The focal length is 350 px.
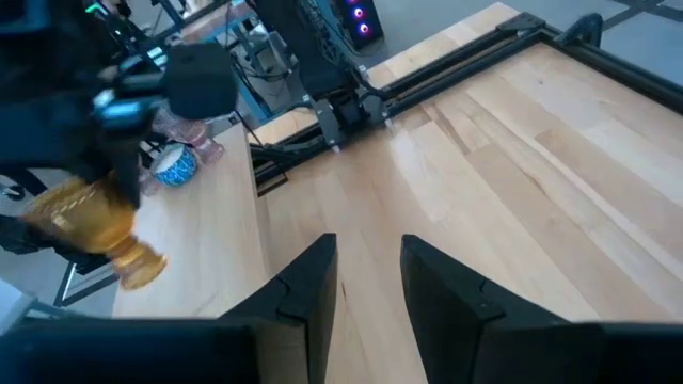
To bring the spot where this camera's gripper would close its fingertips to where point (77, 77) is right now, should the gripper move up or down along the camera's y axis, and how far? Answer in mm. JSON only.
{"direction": "up", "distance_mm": 78}

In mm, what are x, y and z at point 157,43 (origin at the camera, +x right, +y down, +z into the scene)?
(-915, -740, 1720)

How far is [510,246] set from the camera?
0.412m

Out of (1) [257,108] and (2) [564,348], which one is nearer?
(2) [564,348]

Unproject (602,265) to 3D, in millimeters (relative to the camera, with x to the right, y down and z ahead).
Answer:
(278, 79, 361)

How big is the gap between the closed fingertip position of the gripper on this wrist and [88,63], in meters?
0.185

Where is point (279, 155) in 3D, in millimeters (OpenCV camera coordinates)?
(-112, -66, 641)

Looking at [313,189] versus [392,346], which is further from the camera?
[313,189]

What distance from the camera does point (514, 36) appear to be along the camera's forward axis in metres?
0.633

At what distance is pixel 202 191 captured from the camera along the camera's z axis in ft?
1.548

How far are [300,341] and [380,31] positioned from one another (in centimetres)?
290.3

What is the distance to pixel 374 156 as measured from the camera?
1.971 ft

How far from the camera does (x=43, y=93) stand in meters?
0.175

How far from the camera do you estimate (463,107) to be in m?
0.591

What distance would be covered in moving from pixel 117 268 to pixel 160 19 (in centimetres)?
196.8

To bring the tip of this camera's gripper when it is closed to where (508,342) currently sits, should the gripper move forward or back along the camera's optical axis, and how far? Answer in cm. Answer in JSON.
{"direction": "back", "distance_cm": 5.9}

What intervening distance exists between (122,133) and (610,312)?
44.4 centimetres

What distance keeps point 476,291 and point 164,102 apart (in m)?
0.212

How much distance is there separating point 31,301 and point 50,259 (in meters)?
2.140

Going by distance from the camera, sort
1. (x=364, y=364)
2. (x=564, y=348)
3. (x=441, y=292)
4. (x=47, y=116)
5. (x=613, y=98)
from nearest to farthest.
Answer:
1. (x=564, y=348)
2. (x=441, y=292)
3. (x=47, y=116)
4. (x=364, y=364)
5. (x=613, y=98)

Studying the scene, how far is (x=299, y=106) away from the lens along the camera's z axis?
0.795 m

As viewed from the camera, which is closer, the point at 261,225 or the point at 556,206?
the point at 261,225

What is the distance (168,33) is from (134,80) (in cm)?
181.3

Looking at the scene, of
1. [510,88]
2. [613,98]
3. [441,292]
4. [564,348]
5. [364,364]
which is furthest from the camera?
[510,88]

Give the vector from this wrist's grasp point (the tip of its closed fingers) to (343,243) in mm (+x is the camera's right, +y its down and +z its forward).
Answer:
(-5, 60, 401)

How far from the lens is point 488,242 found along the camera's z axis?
1.395 feet

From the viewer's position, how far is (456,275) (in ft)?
0.248
